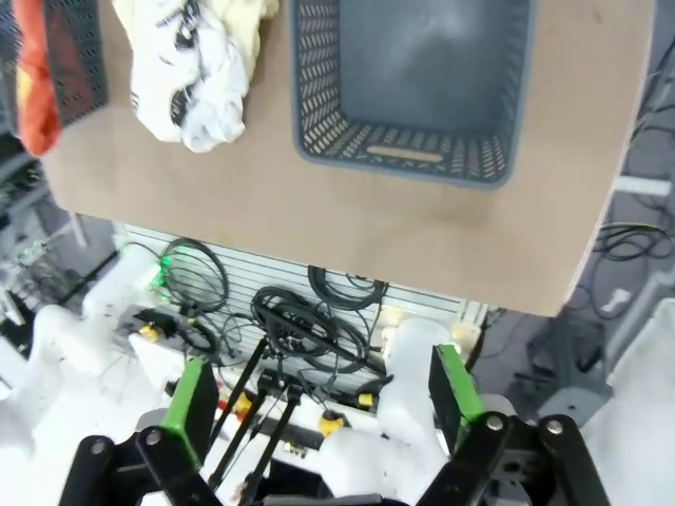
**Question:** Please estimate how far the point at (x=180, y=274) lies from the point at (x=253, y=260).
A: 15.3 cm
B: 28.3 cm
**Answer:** B: 28.3 cm

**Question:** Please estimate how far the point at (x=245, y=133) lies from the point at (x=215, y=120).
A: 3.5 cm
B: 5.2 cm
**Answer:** B: 5.2 cm

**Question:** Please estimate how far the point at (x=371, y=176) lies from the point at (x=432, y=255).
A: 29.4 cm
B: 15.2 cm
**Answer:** B: 15.2 cm

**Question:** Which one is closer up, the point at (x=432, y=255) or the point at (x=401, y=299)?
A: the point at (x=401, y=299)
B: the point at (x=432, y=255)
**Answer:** B: the point at (x=432, y=255)

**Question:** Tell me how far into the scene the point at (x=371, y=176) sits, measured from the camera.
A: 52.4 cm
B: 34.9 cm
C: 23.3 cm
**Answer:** A: 52.4 cm

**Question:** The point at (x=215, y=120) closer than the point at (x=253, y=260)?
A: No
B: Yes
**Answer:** B: Yes

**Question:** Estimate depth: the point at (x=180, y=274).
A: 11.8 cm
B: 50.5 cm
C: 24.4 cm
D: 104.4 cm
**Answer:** D: 104.4 cm

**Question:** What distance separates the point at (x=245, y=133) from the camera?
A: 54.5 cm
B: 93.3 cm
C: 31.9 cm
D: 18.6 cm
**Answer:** A: 54.5 cm

